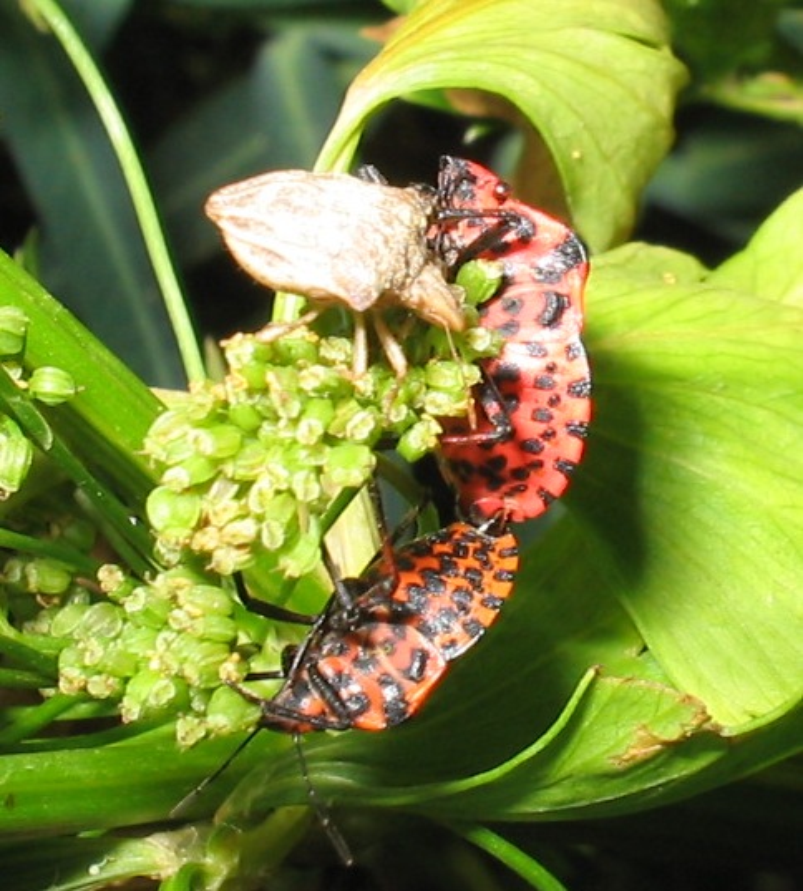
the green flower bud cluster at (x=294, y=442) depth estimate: 6.2 centimetres
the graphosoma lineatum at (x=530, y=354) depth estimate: 6.9 centimetres
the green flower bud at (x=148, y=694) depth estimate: 6.5 centimetres
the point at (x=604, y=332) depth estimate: 8.0 centimetres
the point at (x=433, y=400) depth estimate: 6.3 centimetres
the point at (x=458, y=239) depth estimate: 6.9 centimetres
